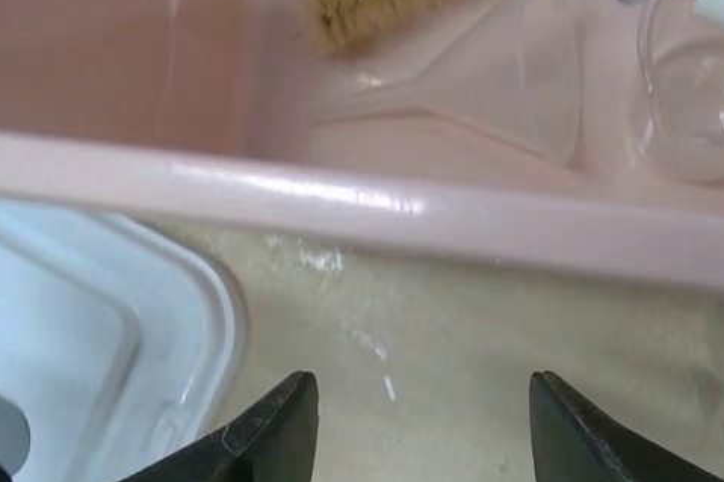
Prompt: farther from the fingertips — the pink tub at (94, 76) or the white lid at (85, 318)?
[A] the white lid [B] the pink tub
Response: A

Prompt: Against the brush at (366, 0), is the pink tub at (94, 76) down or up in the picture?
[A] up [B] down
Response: B

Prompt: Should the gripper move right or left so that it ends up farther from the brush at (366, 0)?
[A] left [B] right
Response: B

